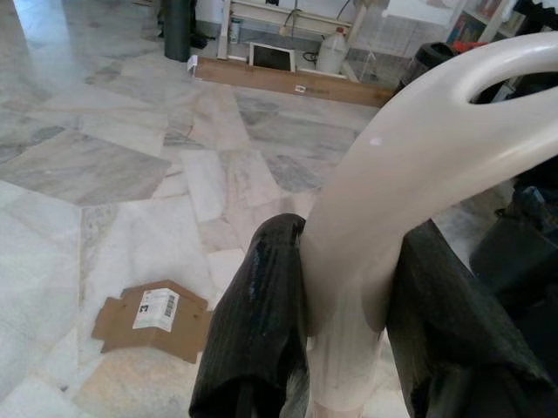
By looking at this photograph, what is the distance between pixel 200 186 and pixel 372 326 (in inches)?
43.08

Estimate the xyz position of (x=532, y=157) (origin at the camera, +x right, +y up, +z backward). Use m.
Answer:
(0.061, 0.011, -0.085)

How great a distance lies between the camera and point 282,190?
1208 mm

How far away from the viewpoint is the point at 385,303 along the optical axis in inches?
2.99

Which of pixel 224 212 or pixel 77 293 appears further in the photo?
pixel 224 212

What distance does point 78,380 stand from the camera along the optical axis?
2.240 ft

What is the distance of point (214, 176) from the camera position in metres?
1.183

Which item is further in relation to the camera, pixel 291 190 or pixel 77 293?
pixel 291 190

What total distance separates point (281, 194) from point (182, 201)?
12.80 inches

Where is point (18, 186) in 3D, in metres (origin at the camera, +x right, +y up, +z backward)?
(-0.731, 0.048, -0.982)

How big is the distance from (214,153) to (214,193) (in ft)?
0.696

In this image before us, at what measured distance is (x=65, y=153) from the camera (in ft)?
3.652

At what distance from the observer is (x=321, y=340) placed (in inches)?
3.28

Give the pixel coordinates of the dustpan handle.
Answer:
(410, 166)

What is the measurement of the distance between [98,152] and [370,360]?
123.8 centimetres

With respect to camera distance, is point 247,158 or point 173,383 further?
point 247,158

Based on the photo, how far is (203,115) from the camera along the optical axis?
144.2 centimetres

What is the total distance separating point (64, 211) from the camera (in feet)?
3.135
